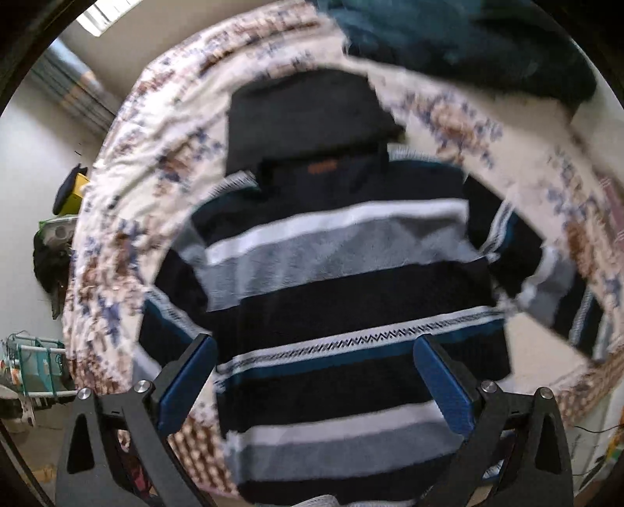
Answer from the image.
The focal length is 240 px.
Input: how far the floral bed at (129, 218) from the folded black garment at (304, 113)
Reply in plain English.
Output: Just about 43.1 cm.
Input: Point (241, 195) and the striped sweater at (335, 281): distance? Reply in plain English.
Output: They're about 18.5 cm apart.
Input: What is the distance between the camera and the striped sweater at (335, 281)? Reply in plain English.
Output: Maybe 28.5 cm.
Input: how far away is the folded black garment at (304, 113) from the camera in this shot
Reply in plain English.
Output: That's 33.6 cm.
Input: the floral bed at (129, 218) further than 20 cm from cam
Output: yes
Input: Work out how far point (457, 177) is from the camera's viewpoint. Reply in plain English.
Output: Maybe 28.2 cm.
Input: Point (351, 313) closer than 10 cm to the lens?
Output: no
Input: How far off is point (487, 256) from whoever took this picture? Reply in plain English.
Output: Roughly 25.8 cm.
